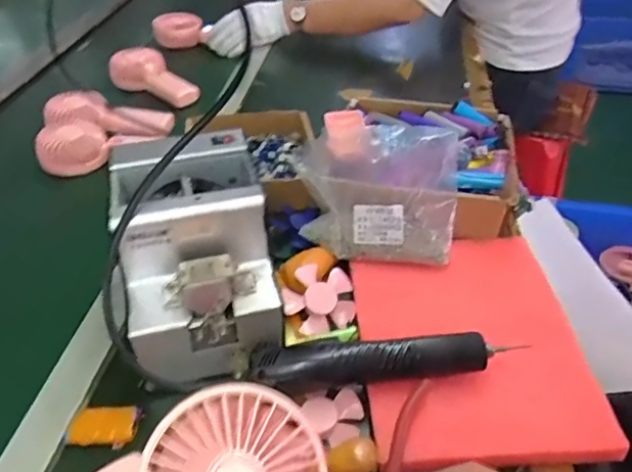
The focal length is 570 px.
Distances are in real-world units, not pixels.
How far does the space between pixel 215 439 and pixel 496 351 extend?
294 mm

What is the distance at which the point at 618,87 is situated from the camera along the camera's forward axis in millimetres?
1994

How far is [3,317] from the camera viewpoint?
72.7 centimetres

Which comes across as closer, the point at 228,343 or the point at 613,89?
the point at 228,343

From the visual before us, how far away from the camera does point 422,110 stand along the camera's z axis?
73.1cm

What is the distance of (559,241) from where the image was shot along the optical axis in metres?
0.837

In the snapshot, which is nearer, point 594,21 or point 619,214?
point 619,214

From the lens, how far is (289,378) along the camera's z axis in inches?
18.04

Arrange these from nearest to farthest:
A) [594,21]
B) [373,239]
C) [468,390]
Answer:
[468,390] → [373,239] → [594,21]

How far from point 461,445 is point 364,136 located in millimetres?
295

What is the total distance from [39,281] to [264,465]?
574 millimetres

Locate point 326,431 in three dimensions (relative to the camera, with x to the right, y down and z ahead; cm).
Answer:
(0.9, 15.7, 45.5)

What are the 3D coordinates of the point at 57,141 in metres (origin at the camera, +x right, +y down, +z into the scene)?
(-0.336, -0.123, 0.739)

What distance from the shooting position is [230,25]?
3.286 feet

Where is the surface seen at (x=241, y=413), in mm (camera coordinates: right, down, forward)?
(-36, 87, 279)

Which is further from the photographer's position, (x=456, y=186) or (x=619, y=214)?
(x=619, y=214)

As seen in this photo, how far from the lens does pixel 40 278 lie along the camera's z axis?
737 mm

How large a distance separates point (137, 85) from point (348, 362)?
2.089 feet

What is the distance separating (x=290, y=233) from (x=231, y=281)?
17.2cm

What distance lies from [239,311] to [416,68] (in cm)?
63.9

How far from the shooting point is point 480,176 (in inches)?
24.35

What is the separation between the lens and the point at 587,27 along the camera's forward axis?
1.771 metres

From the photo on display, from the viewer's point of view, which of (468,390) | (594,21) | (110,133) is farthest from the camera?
(594,21)
